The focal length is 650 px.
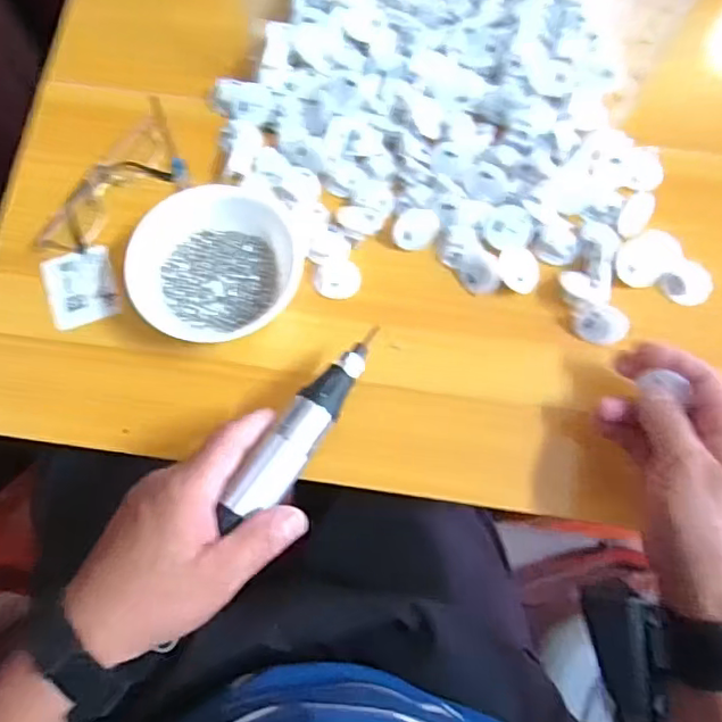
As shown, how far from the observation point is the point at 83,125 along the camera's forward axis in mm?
507

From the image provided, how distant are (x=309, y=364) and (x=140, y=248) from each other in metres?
0.146

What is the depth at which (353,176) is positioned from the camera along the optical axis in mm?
508

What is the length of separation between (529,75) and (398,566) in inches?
15.73

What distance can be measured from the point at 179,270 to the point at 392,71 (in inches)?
8.98

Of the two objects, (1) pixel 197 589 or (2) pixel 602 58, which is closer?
(1) pixel 197 589

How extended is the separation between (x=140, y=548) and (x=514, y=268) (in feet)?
1.044

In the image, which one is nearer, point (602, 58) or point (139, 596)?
point (139, 596)

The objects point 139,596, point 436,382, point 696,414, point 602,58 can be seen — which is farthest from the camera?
point 602,58

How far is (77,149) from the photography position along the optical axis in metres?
0.506

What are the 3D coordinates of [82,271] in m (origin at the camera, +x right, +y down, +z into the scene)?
(-0.215, -0.069, 0.484)

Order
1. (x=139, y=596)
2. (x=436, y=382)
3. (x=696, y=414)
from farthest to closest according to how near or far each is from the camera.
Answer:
1. (x=436, y=382)
2. (x=696, y=414)
3. (x=139, y=596)

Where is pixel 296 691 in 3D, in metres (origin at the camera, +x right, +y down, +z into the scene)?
(-0.043, 0.214, 0.423)

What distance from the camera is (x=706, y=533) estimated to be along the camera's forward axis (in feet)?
1.243

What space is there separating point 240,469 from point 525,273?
252 millimetres

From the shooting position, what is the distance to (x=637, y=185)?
0.523m

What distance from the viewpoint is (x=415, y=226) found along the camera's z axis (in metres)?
0.491

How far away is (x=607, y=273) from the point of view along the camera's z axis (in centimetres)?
48.6

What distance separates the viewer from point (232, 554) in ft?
1.107

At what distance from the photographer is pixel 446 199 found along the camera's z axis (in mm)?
498

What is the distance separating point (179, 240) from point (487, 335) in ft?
0.778

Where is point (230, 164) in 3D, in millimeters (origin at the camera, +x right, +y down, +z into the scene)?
(-102, -152, 496)

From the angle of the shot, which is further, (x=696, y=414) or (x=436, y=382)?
(x=436, y=382)
